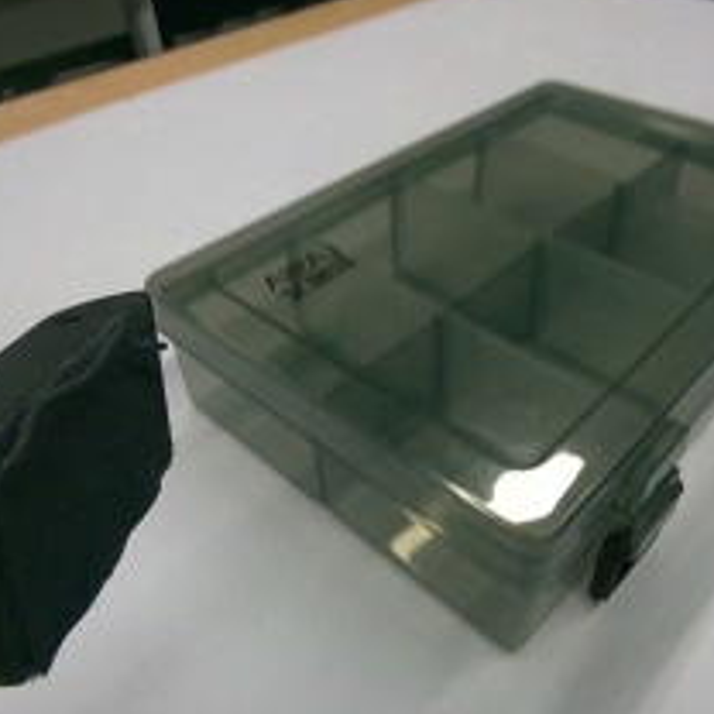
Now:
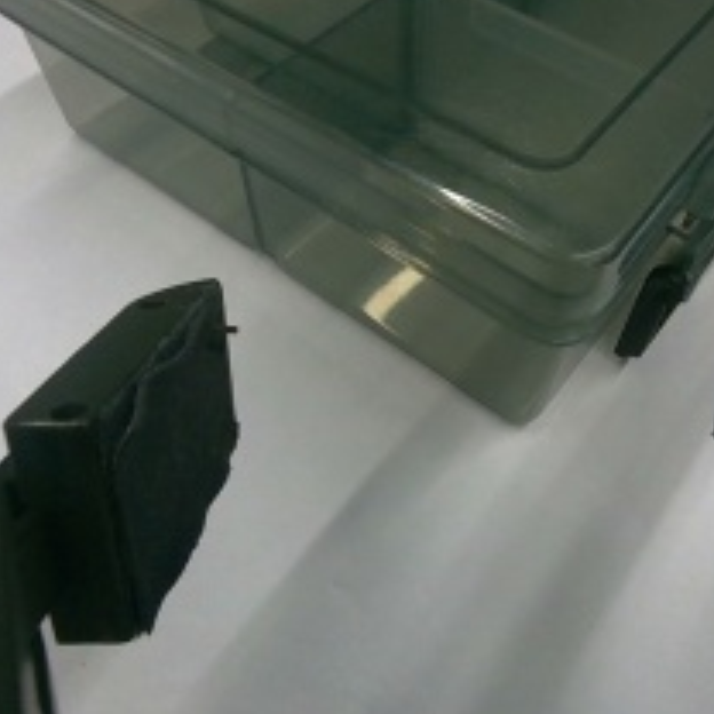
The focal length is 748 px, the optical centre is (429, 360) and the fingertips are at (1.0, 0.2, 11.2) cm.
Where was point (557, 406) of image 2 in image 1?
[540, 637]
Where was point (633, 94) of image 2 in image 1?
[588, 411]
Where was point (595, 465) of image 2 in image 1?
[571, 688]
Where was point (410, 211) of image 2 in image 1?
[421, 490]
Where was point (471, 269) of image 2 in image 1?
[464, 534]
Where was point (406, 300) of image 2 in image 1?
[423, 549]
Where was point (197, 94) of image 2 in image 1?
[283, 397]
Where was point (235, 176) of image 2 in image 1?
[308, 451]
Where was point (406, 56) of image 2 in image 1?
[435, 365]
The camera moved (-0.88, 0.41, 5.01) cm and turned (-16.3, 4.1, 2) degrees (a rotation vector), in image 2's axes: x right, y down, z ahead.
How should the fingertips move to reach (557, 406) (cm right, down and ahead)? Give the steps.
In image 1: (540, 637)
Lens distortion: small
With the camera's turn undone = (540, 637) rotated by (16.3, -4.1, -2) degrees = (486, 409)
Parallax in x = 486 − 557 = -71 px
Pixels from centre = 486 − 429 = 57 px
Depth = (focal length × move right − pixels from centre × move ahead) ÷ parallax = (748 × (-0.88) − 57 × 5.01) ÷ (-71) = (-658.24 − 285.57) ÷ (-71) = -943.81 ÷ (-71) = 13.3 cm
Right of the camera = (x − centre x) × depth ÷ focal length = (557 − 429) × 13.3 ÷ 748 = 2.3 cm
Down from the camera = (y − centre y) × depth ÷ focal length = (406 − 360) × 13.3 ÷ 748 = 0.8 cm
Offset = (right, down, depth) − fingertips = (2.3, 0.8, 13.3) − (1.0, 0.2, 11.2) = (1.3, 0.6, 2.1) cm
Between the fingers? no
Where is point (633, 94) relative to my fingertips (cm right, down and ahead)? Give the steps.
In image 1: (588, 411)
Lens distortion: small
With the camera's turn undone = (588, 411) rotated by (16.3, -4.1, -2) degrees = (533, 191)
Parallax in x = 533 − 633 = -100 px
Pixels from centre = 533 − 429 = 104 px
Depth = (focal length × move right − pixels from centre × move ahead) ÷ parallax = (748 × (-0.88) − 104 × 5.01) ÷ (-100) = (-658.24 − 521.04) ÷ (-100) = -1179.28 ÷ (-100) = 11.8 cm
Right of the camera = (x − centre x) × depth ÷ focal length = (633 − 429) × 11.8 ÷ 748 = 3.2 cm
Down from the camera = (y − centre y) × depth ÷ focal length = (94 − 360) × 11.8 ÷ 748 = -4.2 cm
Offset = (right, down, depth) − fingertips = (3.2, -4.2, 11.8) − (1.0, 0.2, 11.2) = (2.2, -4.4, 0.6) cm
Between the fingers? no
